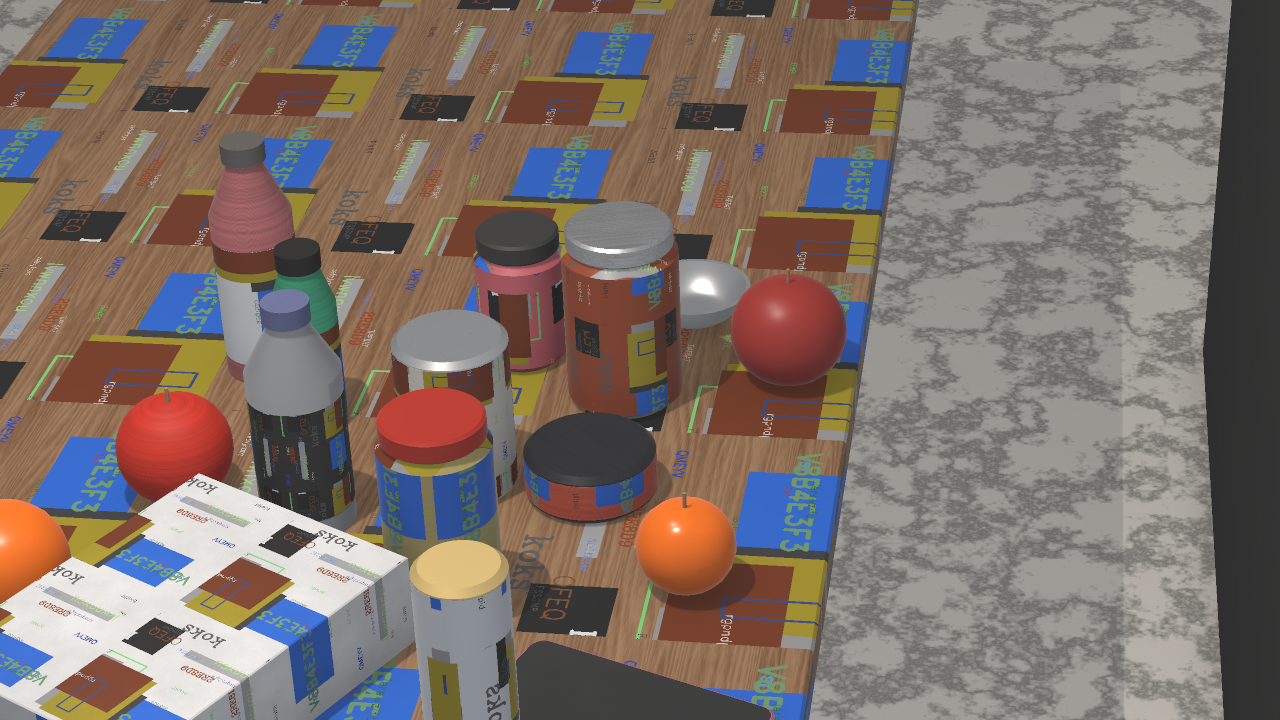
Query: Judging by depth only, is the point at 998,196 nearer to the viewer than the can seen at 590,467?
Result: no
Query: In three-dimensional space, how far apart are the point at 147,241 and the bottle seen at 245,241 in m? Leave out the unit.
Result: 0.27
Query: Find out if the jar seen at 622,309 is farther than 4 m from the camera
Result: no
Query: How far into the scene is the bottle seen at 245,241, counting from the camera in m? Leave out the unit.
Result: 1.81
